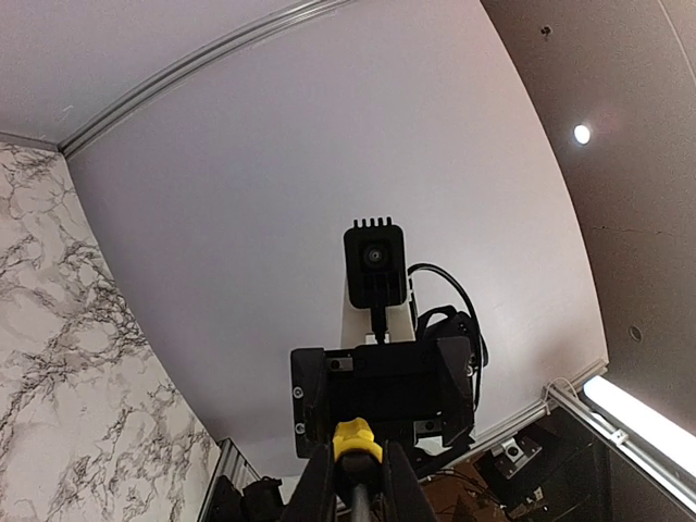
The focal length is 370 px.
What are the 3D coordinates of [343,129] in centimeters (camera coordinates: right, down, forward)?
(-2.2, -26.1, 66.0)

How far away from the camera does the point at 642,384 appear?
2.03m

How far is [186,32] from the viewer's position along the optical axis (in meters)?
0.50

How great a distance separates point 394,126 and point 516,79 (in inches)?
11.97

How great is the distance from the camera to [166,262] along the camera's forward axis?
662 mm

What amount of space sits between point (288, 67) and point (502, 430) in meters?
0.93

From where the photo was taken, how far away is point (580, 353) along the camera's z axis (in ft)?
2.57

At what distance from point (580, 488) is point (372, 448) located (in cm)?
474.8

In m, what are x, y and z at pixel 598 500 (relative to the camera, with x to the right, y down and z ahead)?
(2.857, 2.722, 3.052)

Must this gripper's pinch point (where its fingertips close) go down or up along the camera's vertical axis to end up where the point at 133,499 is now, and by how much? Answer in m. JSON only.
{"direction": "down", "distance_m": 0.269}

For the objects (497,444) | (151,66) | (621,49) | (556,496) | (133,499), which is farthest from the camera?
(556,496)

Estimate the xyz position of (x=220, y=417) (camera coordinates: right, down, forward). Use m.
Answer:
(-0.293, 0.323, 0.720)

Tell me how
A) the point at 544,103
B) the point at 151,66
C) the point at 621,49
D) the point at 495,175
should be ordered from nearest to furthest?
the point at 151,66
the point at 495,175
the point at 621,49
the point at 544,103

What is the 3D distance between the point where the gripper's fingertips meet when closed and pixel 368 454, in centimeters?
0.8

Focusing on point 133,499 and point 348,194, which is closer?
point 133,499

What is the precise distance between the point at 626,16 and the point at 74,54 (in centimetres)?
193.9

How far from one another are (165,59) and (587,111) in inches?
80.01

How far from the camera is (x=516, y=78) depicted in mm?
670

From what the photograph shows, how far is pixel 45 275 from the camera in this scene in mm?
416

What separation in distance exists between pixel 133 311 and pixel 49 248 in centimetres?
25.1

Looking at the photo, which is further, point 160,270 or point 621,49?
point 621,49

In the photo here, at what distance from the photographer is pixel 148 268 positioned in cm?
65.9

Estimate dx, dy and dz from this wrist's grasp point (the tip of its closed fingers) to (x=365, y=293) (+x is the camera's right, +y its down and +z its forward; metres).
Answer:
(0.006, -0.038, 0.138)

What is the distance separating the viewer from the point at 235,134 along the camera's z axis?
0.64m

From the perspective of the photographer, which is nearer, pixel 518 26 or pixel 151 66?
pixel 151 66

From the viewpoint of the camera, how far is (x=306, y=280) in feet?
2.28

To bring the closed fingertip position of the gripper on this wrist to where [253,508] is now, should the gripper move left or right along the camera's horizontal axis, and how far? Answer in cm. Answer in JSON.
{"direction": "left", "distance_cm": 16.6}
